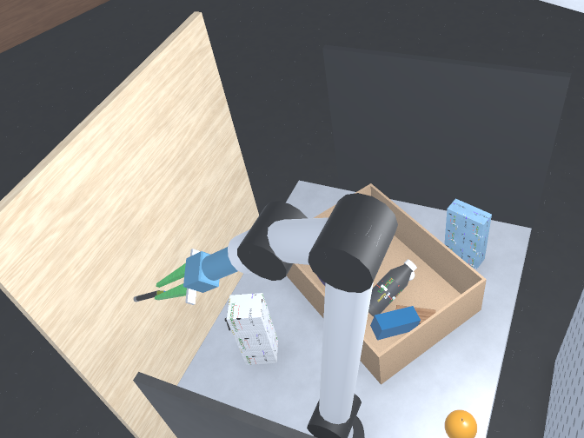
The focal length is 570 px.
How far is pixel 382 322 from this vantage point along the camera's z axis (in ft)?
3.992

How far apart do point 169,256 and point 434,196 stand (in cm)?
92.6

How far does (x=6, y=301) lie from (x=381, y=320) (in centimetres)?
177.9

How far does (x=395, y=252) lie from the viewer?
4.750ft

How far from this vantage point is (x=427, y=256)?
1387mm

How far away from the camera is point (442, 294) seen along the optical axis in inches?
52.84

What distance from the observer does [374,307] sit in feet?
4.229

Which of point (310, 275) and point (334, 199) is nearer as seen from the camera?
point (310, 275)

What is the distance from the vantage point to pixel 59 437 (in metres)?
1.925

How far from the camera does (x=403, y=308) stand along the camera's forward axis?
4.093 ft

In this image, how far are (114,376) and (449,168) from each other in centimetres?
115.5

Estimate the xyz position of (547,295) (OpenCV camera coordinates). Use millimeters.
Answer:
(917, 273, 1997)

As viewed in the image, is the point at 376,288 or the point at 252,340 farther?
the point at 376,288

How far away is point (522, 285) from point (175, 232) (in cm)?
128.6

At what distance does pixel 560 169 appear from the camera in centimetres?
239.8

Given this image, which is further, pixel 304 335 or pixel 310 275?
pixel 310 275

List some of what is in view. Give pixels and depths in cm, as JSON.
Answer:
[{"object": "block", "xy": [394, 322], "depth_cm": 122.1}, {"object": "bottle", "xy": [390, 287], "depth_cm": 129.4}, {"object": "box", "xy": [467, 232], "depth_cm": 131.1}]

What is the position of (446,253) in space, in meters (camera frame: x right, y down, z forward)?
(0.357, 0.079, 1.296)
